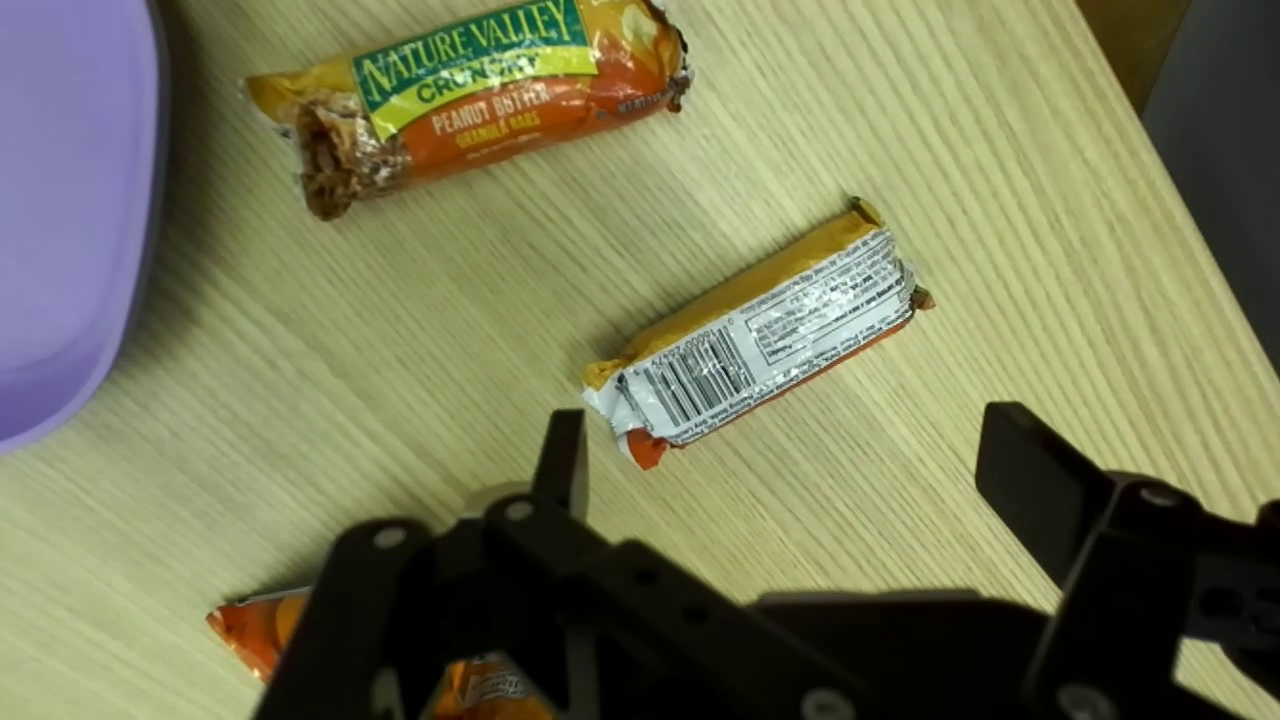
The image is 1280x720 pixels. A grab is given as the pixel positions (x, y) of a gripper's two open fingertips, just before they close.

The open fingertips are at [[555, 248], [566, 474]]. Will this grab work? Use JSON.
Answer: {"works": false, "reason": "slips"}

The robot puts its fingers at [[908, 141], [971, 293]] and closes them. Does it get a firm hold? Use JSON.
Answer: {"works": false, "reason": "misses"}

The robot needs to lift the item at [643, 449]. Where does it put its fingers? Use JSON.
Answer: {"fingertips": [[708, 258], [785, 401]]}

